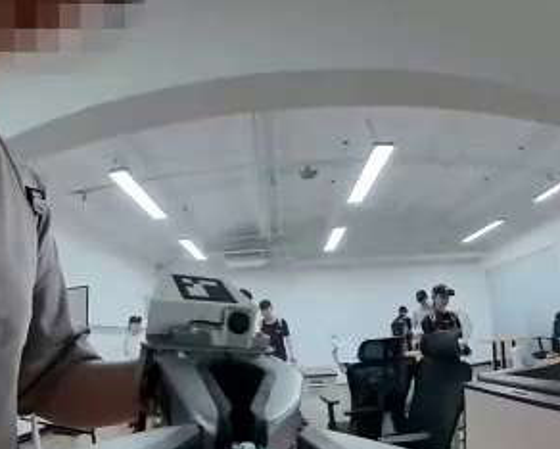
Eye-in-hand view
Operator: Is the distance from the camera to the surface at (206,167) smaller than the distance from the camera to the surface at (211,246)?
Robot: Yes
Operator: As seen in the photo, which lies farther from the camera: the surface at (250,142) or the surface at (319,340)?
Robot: surface at (319,340)
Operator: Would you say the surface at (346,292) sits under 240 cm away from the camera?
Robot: No
